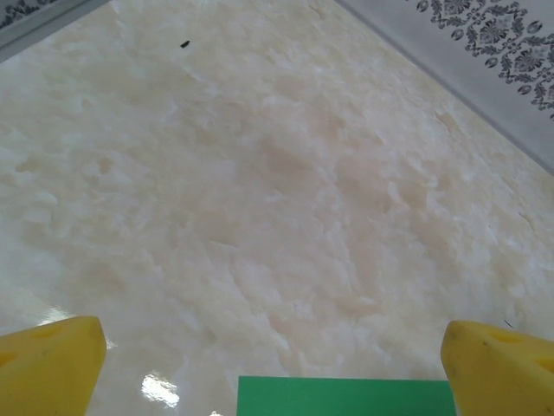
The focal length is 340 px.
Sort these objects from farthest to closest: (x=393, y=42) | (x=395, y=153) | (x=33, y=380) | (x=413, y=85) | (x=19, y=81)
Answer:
(x=393, y=42)
(x=413, y=85)
(x=395, y=153)
(x=19, y=81)
(x=33, y=380)

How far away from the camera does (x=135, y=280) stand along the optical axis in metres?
0.23

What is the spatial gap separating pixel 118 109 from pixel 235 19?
0.569ft

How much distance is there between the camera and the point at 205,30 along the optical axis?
0.34 metres

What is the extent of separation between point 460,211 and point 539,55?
0.765ft

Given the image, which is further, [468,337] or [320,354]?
[320,354]

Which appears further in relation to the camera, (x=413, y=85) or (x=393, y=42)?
(x=393, y=42)

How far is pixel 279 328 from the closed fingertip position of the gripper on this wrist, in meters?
0.17

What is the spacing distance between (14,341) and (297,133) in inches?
11.27

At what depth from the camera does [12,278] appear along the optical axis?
20.4cm

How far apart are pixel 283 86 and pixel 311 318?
0.23m

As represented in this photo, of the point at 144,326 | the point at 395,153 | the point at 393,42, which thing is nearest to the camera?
the point at 144,326

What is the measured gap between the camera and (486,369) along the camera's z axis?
0.08 meters

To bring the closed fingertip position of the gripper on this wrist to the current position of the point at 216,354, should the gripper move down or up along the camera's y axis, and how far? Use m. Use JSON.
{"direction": "down", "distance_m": 0.063}

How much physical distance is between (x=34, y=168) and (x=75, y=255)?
0.07 m

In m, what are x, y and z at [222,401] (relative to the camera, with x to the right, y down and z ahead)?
(-0.032, 0.124, 0.220)

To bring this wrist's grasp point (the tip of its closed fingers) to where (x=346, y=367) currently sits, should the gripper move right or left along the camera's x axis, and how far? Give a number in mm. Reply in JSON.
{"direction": "right", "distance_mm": 57}

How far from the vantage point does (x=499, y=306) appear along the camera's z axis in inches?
13.40

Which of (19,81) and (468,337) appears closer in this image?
(468,337)

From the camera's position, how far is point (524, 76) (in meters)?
0.44

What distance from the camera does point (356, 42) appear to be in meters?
0.42

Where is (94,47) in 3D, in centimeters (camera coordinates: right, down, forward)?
(-14.9, -13.8, 28.5)

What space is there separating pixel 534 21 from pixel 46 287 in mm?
556

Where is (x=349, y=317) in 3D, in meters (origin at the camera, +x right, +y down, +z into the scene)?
(0.063, 0.086, 0.275)

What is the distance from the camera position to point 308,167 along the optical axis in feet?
1.04

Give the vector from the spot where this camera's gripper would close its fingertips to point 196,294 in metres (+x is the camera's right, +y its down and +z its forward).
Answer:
(-0.054, 0.024, 0.146)

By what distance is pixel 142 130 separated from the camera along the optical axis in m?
0.27
